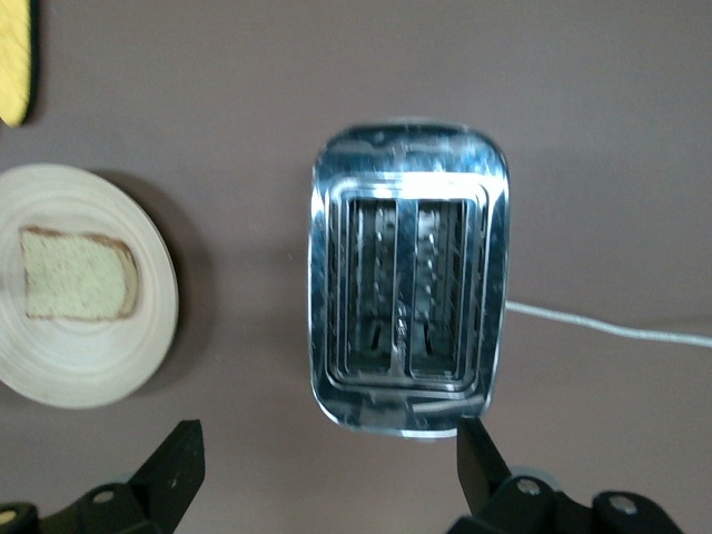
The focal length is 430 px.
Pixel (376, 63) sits 477 millimetres from the camera.
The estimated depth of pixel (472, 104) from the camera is 472 millimetres.
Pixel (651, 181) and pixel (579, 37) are 173 millimetres apart.
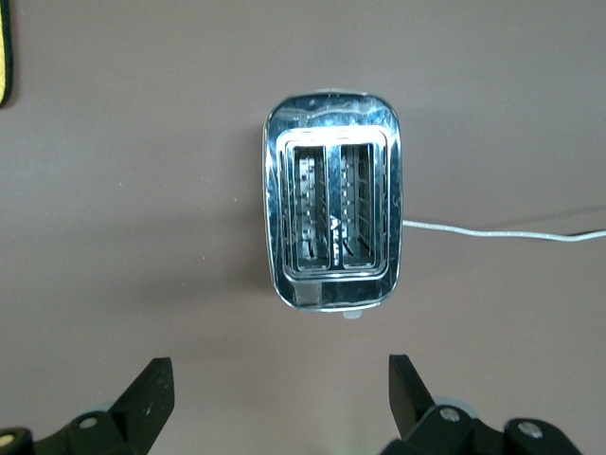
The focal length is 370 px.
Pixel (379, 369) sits 638 millimetres from the camera.
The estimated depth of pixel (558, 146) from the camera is 580 millimetres.
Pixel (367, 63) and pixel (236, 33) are 202 millimetres apart.
